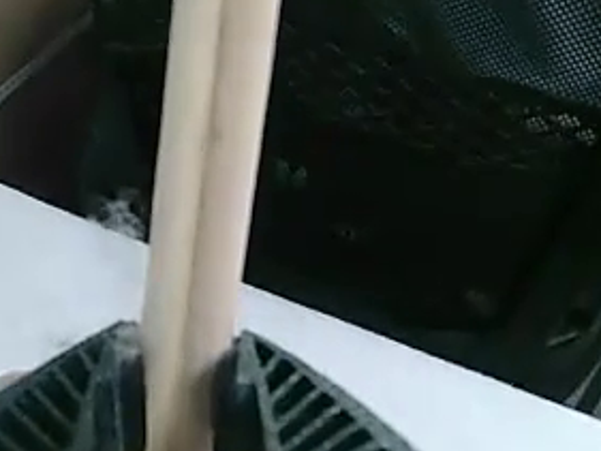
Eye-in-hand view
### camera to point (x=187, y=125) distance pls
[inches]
4.9 in

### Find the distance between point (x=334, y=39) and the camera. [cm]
67.5 cm

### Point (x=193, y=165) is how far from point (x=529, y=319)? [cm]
63.6 cm

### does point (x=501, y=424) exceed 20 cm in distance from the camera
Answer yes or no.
yes

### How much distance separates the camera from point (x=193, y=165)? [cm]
12.6 cm

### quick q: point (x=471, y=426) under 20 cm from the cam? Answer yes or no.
no

